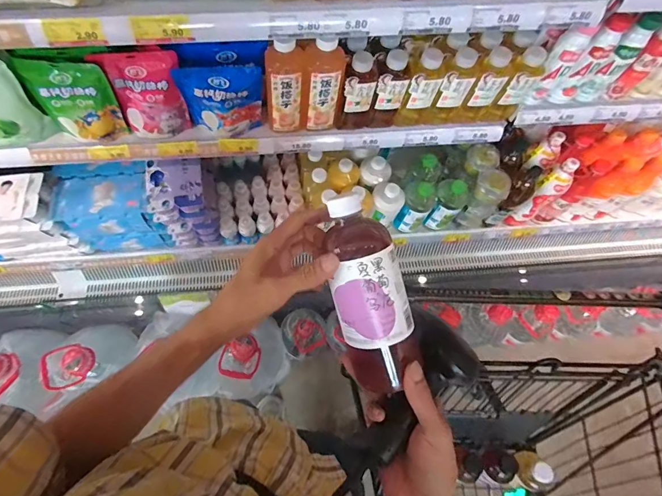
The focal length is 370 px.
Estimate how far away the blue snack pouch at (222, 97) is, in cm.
77.1
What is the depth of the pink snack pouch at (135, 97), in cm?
76.2
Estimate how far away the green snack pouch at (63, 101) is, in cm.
74.5
